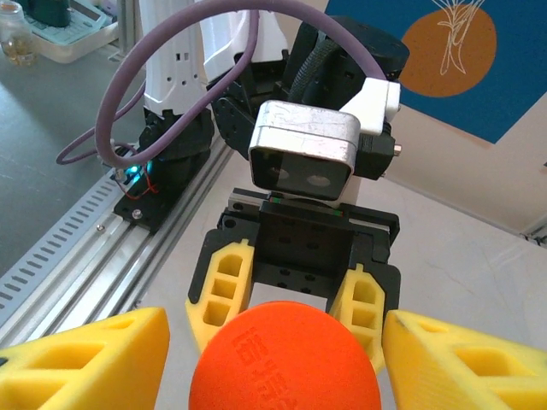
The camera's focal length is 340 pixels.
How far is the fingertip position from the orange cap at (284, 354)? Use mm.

About 10 mm straight-line.

